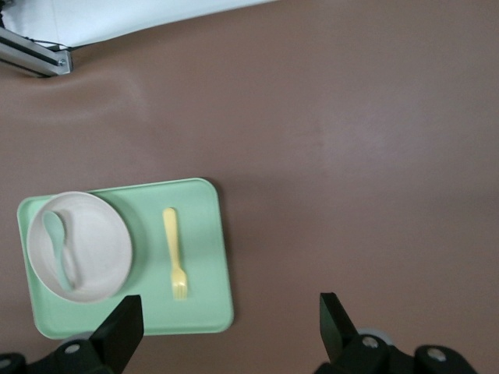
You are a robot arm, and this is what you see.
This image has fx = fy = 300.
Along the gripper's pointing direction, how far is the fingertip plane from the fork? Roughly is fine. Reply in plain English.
Estimated 13 inches.
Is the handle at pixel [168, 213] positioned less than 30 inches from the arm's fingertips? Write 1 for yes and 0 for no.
1
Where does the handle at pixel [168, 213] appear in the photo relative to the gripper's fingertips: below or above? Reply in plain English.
In the photo, the handle at pixel [168, 213] is above the gripper's fingertips.
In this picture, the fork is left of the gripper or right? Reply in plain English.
Should be left.
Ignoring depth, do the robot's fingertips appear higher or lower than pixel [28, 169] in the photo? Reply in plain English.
The robot's fingertips are lower in the photo.
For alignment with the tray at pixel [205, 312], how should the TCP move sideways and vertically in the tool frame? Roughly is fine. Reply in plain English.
3 inches left and 8 inches down in the tool frame.
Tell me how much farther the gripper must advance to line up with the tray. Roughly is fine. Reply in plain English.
It's 13 inches.
